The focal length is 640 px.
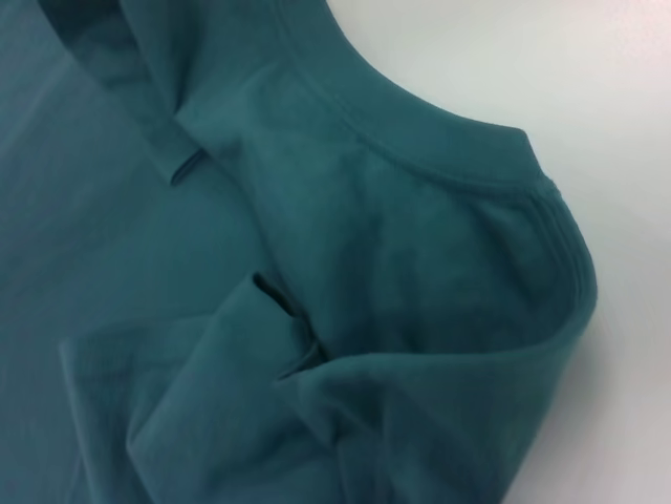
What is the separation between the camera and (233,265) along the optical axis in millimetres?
295

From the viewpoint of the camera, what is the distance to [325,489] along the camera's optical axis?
9.27 inches

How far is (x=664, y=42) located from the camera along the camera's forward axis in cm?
23.6

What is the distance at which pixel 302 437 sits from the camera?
0.244 meters

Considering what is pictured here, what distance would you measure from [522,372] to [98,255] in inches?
9.49

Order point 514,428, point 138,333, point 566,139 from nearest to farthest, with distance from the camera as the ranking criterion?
point 514,428 → point 566,139 → point 138,333

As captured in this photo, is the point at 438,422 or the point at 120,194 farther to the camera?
the point at 120,194

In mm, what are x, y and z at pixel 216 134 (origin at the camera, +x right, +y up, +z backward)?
(-55, 60, -316)

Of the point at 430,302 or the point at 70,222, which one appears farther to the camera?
the point at 70,222

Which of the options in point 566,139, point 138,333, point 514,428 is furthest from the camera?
point 138,333

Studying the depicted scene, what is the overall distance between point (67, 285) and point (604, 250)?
26.8 cm

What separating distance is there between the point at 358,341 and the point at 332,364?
35 mm

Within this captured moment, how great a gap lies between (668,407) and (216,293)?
186 millimetres

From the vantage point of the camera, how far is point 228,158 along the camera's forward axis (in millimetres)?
310

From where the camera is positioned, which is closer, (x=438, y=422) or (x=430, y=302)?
(x=438, y=422)

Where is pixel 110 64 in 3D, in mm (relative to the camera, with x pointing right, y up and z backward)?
(-129, 113, -381)

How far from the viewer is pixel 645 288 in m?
0.214

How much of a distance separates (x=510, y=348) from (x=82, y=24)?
31.6 centimetres

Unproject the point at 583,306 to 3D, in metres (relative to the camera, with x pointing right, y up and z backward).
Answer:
(0.080, -0.016, -0.201)

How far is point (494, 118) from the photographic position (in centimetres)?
26.2

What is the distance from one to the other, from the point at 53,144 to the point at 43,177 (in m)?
0.022

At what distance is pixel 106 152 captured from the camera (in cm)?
37.0

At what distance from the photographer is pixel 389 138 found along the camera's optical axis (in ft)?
0.910
